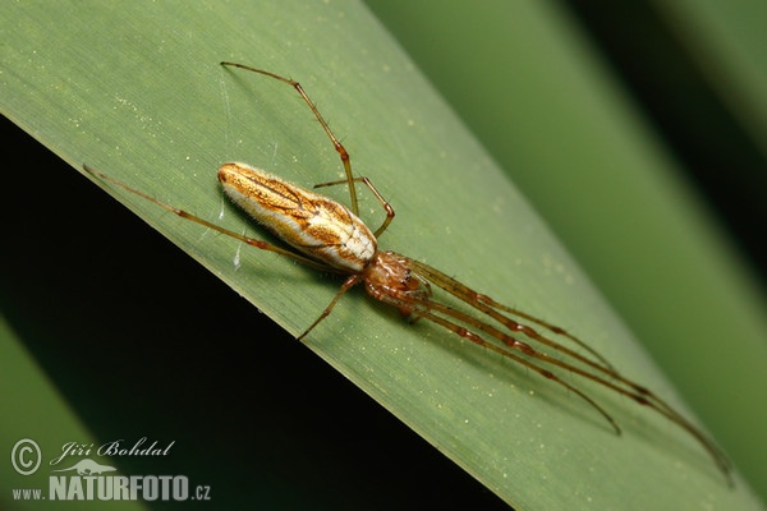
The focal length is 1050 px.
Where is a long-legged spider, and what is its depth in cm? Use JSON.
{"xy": [407, 276], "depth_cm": 4.4}
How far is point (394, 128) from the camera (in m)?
0.04
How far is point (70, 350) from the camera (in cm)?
3.8
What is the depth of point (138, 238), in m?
0.04
